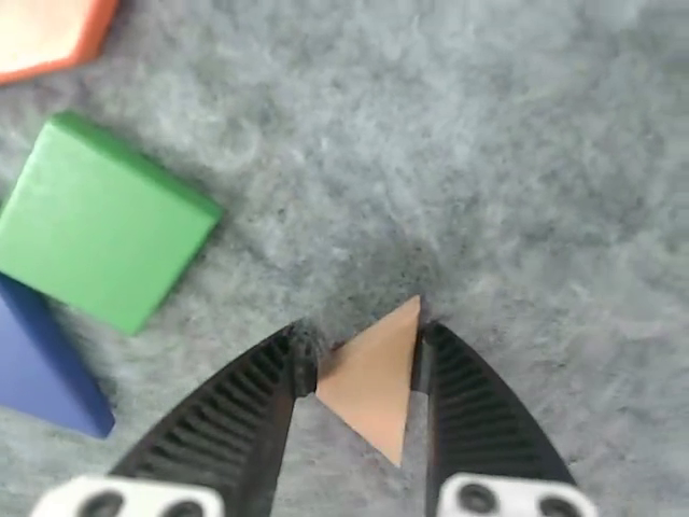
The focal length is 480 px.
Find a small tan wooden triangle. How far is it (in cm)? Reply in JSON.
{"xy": [364, 388], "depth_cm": 12.1}
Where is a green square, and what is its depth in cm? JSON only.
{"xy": [101, 231], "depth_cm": 10.0}
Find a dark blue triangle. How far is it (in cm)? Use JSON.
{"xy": [46, 382], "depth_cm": 11.8}
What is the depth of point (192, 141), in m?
0.10
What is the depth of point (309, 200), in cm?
10.8
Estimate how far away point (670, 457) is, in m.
0.14
